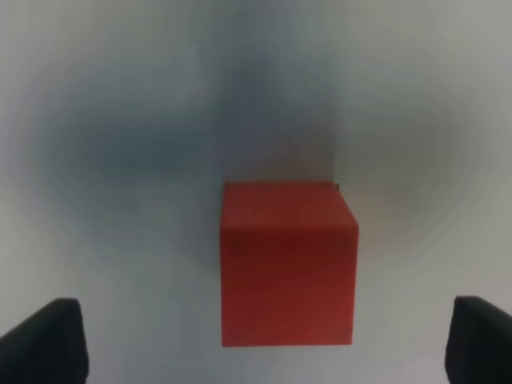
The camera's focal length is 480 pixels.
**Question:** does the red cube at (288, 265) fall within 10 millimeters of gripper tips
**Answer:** No.

